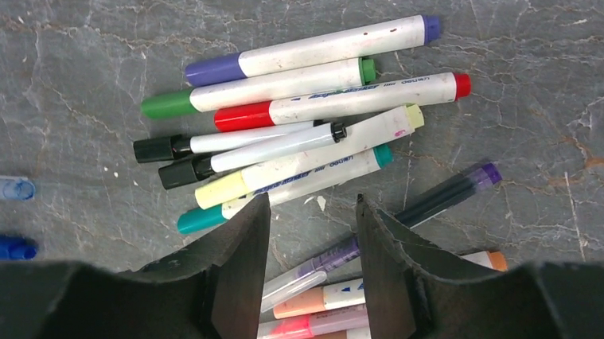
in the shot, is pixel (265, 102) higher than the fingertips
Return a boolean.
True.
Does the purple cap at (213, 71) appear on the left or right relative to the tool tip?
The lateral correction needed for the purple cap at (213, 71) is to the left.
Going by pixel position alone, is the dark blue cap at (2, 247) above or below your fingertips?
In the camera image, the dark blue cap at (2, 247) is below the fingertips.
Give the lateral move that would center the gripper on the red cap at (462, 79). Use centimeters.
To line the gripper up with the red cap at (462, 79), it needs to move 6.5 cm right.
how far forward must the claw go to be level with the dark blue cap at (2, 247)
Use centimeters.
For the fingertips to be even with the dark blue cap at (2, 247), the arm must advance 1.4 cm.
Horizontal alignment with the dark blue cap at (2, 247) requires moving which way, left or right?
Relative to the gripper, the dark blue cap at (2, 247) is on the left.
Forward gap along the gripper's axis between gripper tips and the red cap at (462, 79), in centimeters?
Looking down the gripper's axis, the fingertips are behind the red cap at (462, 79) by 4.0 cm.
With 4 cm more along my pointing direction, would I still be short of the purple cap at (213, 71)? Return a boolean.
true
